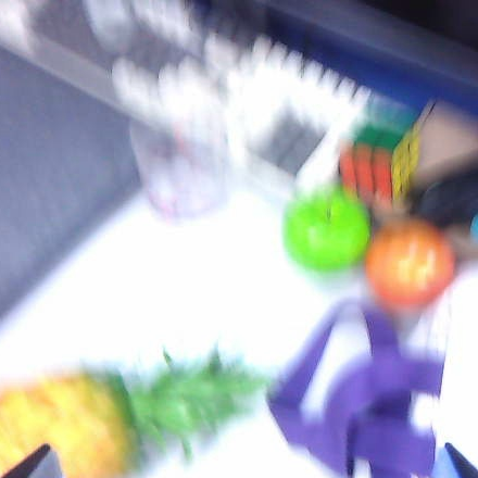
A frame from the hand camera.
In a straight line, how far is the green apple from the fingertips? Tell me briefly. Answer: About 327 mm straight-line.
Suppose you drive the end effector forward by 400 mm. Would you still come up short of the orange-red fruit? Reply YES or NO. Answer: NO
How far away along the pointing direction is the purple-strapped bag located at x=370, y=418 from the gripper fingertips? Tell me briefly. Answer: 179 mm forward.
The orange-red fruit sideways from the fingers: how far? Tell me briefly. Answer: Probably 98 mm right.
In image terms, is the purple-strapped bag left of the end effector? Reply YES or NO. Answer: NO
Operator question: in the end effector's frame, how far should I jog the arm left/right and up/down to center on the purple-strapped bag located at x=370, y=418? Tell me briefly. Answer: It's 60 mm right and 198 mm down.
